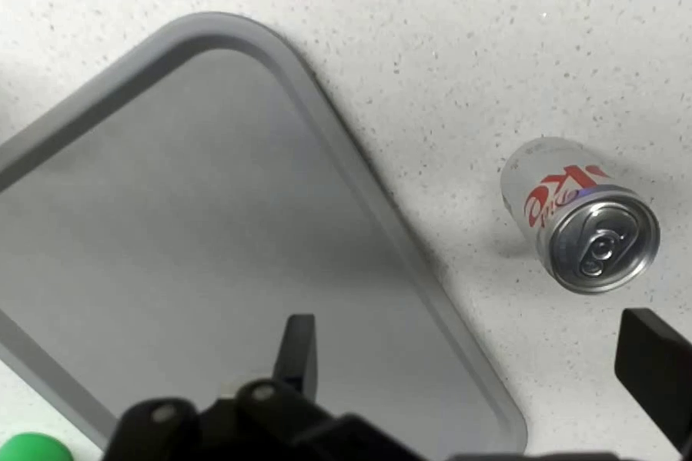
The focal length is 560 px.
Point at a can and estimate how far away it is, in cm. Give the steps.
Pixel: (587, 222)
Opposite edges: (537, 253), (612, 179)
Apparent size = √((612 − 537)² + (253 − 179)²) = 105 px
True size ≈ 4.9 cm
Depth = focal length × true size / apparent size = 560 × 4.9 / 105 = 26.1 cm
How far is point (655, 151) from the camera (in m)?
0.356
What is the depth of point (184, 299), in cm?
40.6
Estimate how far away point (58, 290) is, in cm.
40.3
